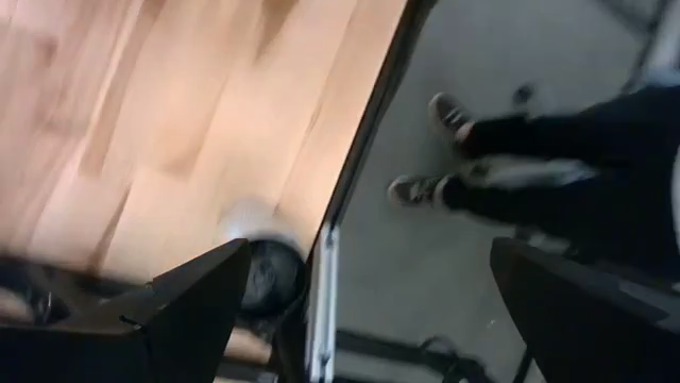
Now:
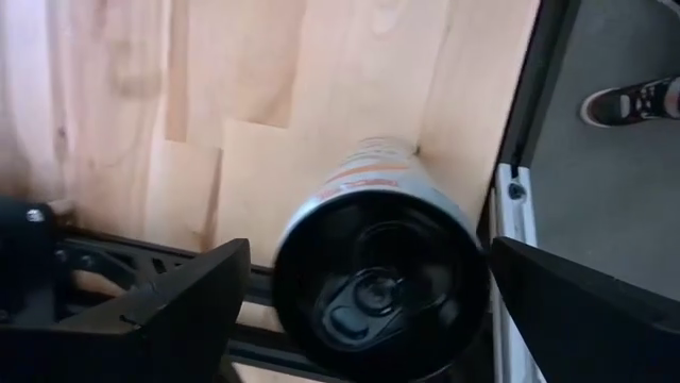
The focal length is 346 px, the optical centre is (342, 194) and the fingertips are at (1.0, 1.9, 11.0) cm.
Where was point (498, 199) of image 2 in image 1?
[320, 247]
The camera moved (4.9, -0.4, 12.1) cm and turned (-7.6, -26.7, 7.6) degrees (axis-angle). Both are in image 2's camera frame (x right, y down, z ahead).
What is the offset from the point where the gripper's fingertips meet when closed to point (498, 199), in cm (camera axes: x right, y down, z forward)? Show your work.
Match in image 1: (320, 247)
Lens distortion: small
Without the rotation = (320, 247) rotated by (7.6, 26.7, -7.6) degrees = (493, 194)
Parallax in x = 493 - 498 = -5 px, too small to triangulate
Depth ~ 21.9 cm
Right of the camera = (x - centre x) * depth / focal length = (498 - 342) * 21.9 / 346 = 9.9 cm
Down from the camera = (y - centre y) * depth / focal length = (199 - 194) * 21.9 / 346 = 0.3 cm
From the fingertips = (right, down, depth) - fingertips = (9.9, 0.3, 21.9) - (1.0, 1.9, 11.0) = (8.9, -1.6, 10.9) cm
Between the fingers? no
